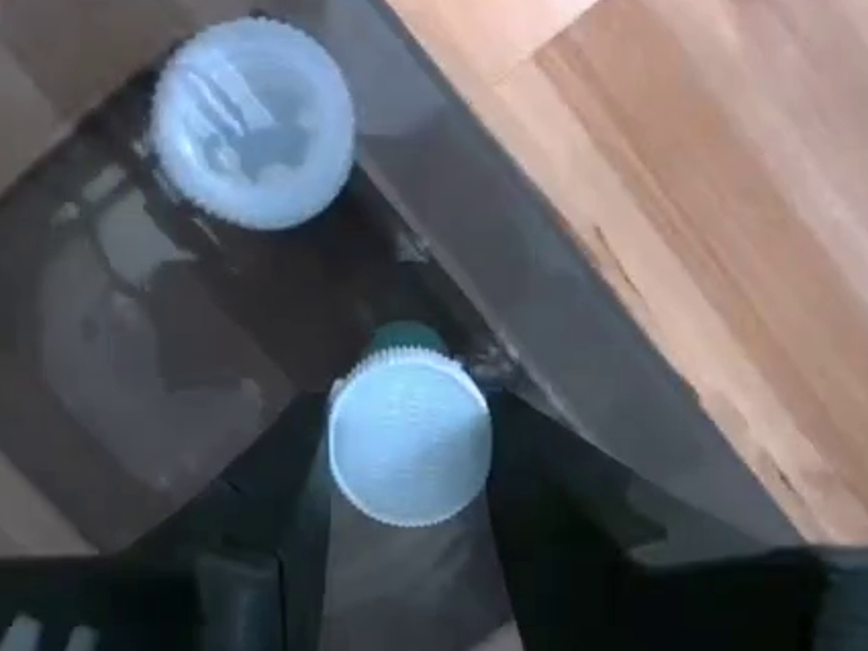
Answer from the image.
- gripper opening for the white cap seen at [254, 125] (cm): 3.4
